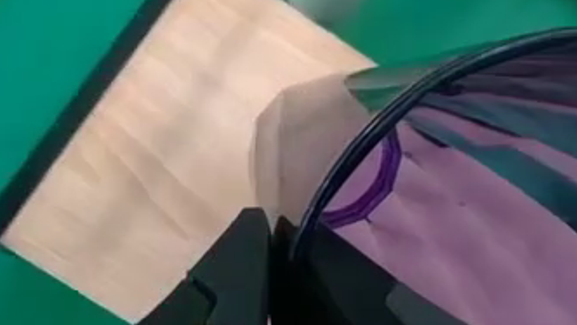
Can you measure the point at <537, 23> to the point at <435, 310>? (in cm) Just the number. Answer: 59.8
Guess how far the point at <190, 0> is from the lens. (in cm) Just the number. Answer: 31.1
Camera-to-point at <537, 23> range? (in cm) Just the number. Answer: 59.7
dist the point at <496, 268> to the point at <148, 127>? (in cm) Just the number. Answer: 19.4
